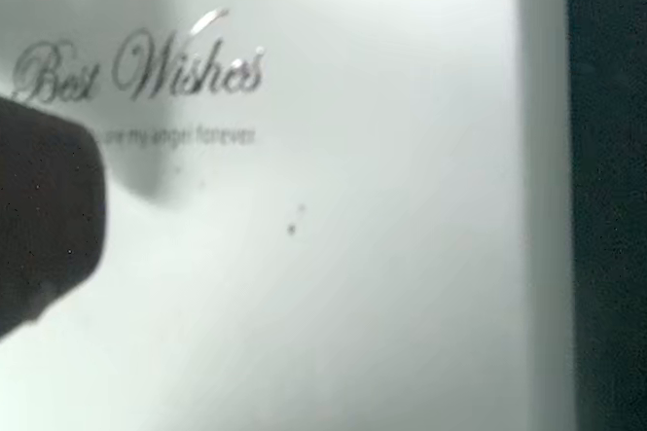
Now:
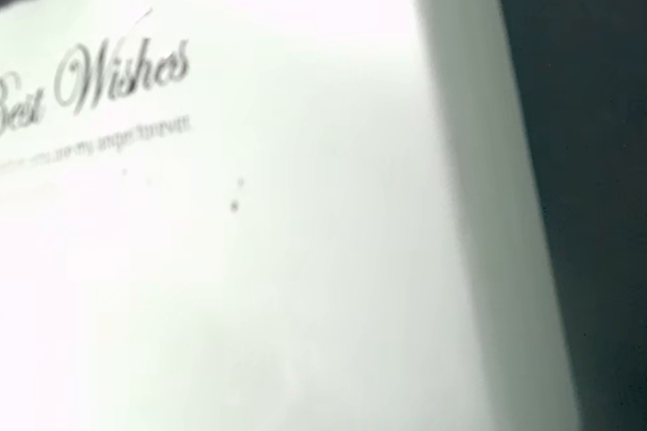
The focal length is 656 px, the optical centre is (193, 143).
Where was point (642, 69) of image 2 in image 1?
out of view
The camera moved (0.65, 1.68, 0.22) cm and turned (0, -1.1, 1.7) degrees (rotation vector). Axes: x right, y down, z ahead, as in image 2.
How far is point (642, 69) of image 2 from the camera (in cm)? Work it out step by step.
In image 1: out of view, so can't triangulate
Depth ≈ 7.9 cm
